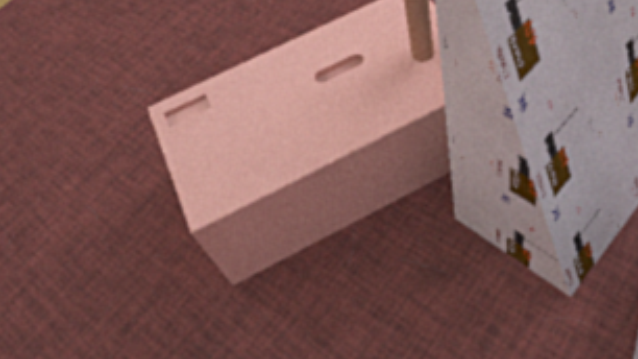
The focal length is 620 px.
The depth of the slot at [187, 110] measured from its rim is 0.3 centimetres.
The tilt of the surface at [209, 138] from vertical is 90°.
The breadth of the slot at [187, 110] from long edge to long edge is 0.9 centimetres.
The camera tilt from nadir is 35°.
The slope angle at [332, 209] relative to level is 90°.
